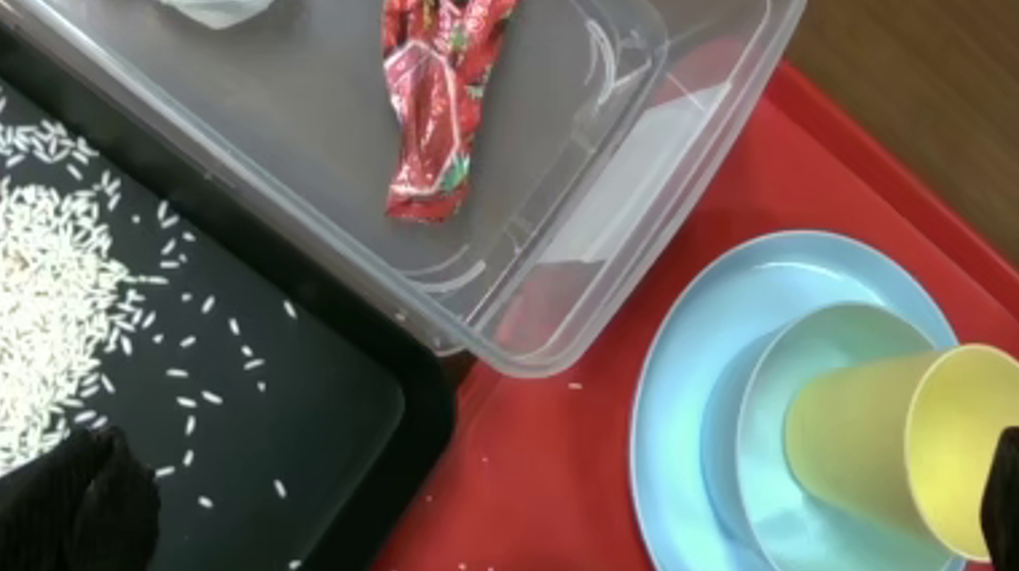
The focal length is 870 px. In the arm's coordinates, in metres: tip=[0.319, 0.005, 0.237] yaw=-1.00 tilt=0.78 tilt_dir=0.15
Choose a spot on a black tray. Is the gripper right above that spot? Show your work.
Black tray: pixel (344, 427)
Spot straight below the gripper: (313, 405)
Error right in the picture: about 0.012 m
Error up in the picture: about -0.008 m
Picture right, in the arm's axes = (cos(yaw), sin(yaw)) = (cos(-1.00), sin(-1.00)) = (0.540, -0.841)
Picture up, in the arm's axes = (-sin(yaw), cos(yaw)) = (0.841, 0.540)
Move = error right * picture right + error up * picture up = 0.012 * (0.540, -0.841) + (-0.008) * (0.841, 0.540) = (0.000, -0.014) m
Goal = tip + move = (0.319, 0.005) + (0.000, -0.014) = (0.319, -0.009) m
Distance to move = sqrt(0.000^2 + (-0.014)^2) = 0.014 m
Lined up (within 0.02 m)? 0.014 < 0.02, so yes
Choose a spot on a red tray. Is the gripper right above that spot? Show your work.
Red tray: pixel (510, 564)
Spot straight below the gripper: (313, 405)
Error right in the picture: about 0.078 m
Error up in the picture: about -0.058 m
Picture right, in the arm's axes = (cos(yaw), sin(yaw)) = (cos(-1.00), sin(-1.00)) = (0.540, -0.841)
Picture up, in the arm's axes = (-sin(yaw), cos(yaw)) = (0.841, 0.540)
Move = error right * picture right + error up * picture up = 0.078 * (0.540, -0.841) + (-0.058) * (0.841, 0.540) = (-0.007, -0.097) m
Goal = tip + move = (0.319, 0.005) + (-0.007, -0.097) = (0.312, -0.092) m
Distance to move = sqrt((-0.007)^2 + (-0.097)^2) = 0.097 m
Lined up (within 0.02 m)? 0.097 >= 0.02, so no
